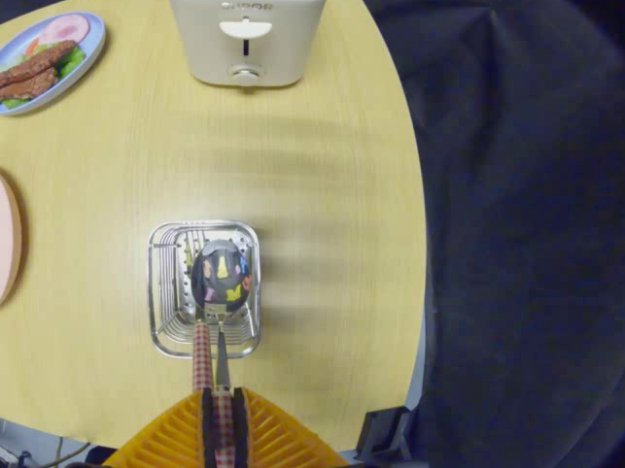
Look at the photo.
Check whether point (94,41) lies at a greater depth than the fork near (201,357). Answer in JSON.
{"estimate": true}
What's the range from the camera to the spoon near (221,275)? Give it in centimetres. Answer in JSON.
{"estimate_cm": 18.3}
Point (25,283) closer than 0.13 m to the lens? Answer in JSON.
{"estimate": false}
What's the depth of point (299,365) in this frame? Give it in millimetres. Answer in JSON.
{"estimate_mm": 299}
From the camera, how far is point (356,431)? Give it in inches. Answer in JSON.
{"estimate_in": 12.3}
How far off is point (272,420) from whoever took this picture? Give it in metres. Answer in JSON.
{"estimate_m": 0.103}
